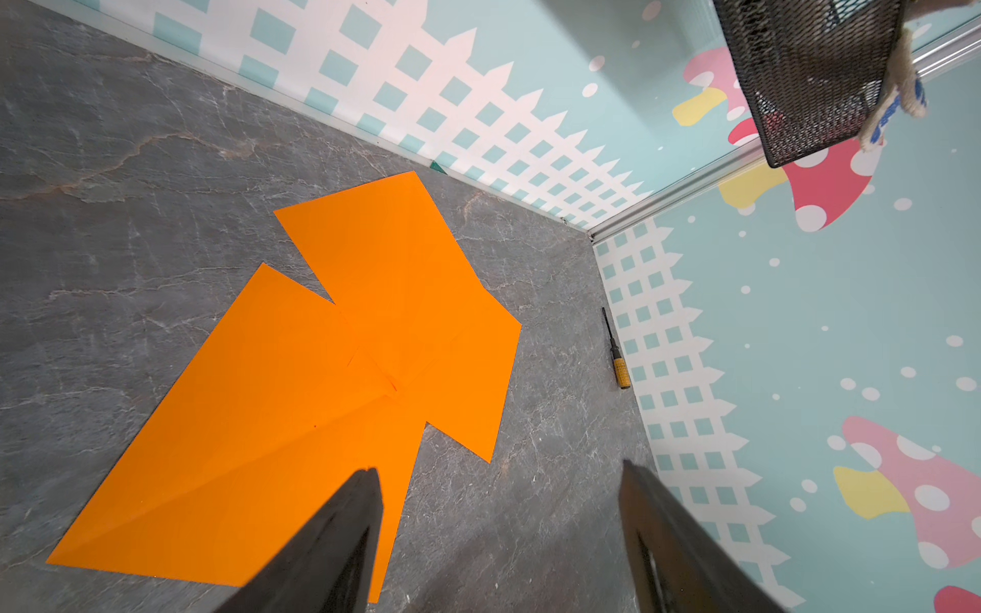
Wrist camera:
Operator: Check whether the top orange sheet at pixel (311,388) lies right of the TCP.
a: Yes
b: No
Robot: b
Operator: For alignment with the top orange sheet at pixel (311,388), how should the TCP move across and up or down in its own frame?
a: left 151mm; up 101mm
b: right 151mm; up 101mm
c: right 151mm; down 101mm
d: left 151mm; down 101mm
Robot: d
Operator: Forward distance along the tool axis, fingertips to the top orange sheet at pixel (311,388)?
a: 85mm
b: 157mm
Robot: b
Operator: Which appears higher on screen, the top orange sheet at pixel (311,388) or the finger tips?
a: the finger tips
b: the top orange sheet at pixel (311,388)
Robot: b
